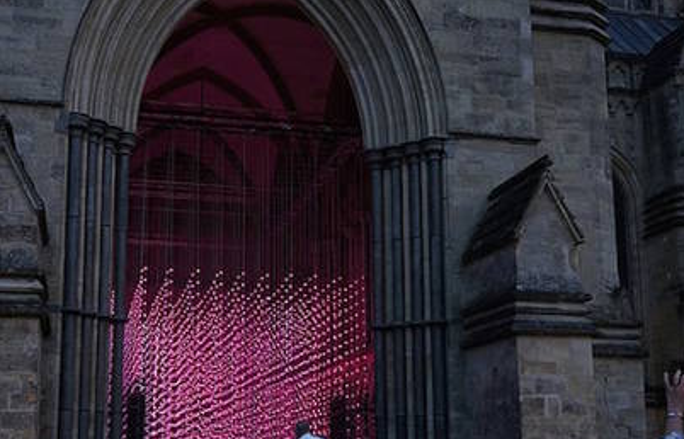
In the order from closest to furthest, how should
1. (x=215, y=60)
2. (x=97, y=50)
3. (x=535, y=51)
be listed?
1. (x=97, y=50)
2. (x=535, y=51)
3. (x=215, y=60)

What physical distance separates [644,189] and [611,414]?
10.2m

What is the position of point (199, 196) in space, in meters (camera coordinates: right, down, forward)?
(-2.39, -0.39, 16.64)

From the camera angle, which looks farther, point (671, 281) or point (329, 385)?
point (671, 281)

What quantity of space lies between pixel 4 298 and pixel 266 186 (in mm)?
7620

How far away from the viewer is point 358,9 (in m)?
13.0

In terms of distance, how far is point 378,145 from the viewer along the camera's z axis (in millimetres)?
13078

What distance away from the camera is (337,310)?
53.0 ft

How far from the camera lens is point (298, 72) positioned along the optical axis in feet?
64.1

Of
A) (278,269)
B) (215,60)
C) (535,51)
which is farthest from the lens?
(215,60)

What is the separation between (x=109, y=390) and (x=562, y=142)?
6.74 metres

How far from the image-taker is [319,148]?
1608cm

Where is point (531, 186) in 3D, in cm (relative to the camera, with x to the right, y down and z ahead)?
(203, -35, 1086)

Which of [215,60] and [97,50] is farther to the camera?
[215,60]

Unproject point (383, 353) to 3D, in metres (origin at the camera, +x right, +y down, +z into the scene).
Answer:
(0.53, 1.69, 12.52)

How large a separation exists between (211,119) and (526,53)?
441 cm

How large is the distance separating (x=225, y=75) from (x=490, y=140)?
8.93 m

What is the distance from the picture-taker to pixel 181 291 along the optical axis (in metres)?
19.1

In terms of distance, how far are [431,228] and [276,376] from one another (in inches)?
233

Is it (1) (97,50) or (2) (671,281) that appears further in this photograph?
(2) (671,281)

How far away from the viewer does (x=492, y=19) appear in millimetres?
13017

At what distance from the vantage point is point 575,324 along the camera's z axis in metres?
10.3

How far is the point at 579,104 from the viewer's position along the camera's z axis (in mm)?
13735
